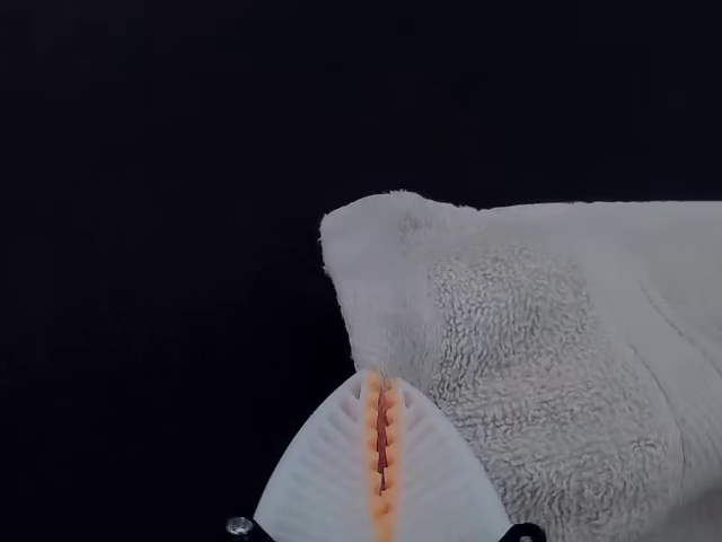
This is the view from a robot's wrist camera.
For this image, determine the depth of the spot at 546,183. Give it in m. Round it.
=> Looks like 0.24 metres.
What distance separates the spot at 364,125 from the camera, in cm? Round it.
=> Roughly 24 centimetres from the viewpoint.
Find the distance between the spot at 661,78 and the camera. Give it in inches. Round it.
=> The spot at 661,78 sits about 11 inches away.
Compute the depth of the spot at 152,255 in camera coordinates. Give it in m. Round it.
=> Maybe 0.21 metres.
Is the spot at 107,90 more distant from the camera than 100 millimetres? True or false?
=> true
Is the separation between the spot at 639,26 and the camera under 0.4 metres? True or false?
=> true
